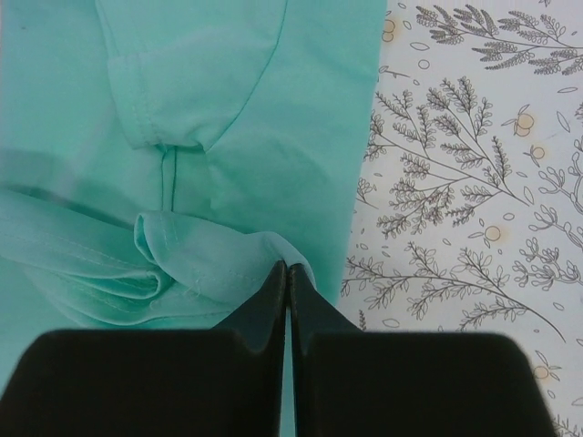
I want to know how far the spot at pixel 281,155 is from the camera.
A: 20.1 centimeters B: 8.5 centimeters C: 30.9 centimeters D: 13.0 centimeters
A
Give an estimate of the distance between the spot at pixel 398,29 and the spot at pixel 336,226.
A: 12.6 centimeters B: 35.7 centimeters C: 60.1 centimeters D: 21.2 centimeters
A
How far does the spot at pixel 76,336 lie from the point of view of this shot?
A: 3.3 centimeters B: 2.1 centimeters
A
If you stretched a string from the spot at pixel 281,155 straight to the spot at pixel 76,336, how long would it be?
A: 17.5 centimeters B: 5.1 centimeters C: 9.4 centimeters D: 32.3 centimeters
A
Tell me how far it is between the spot at pixel 27,294 and the spot at pixel 508,159.
A: 15.1 centimeters B: 30.0 centimeters
B
Quick sanity check: the spot at pixel 398,29 more than 13 centimeters out from the camera?
A: No B: Yes
B
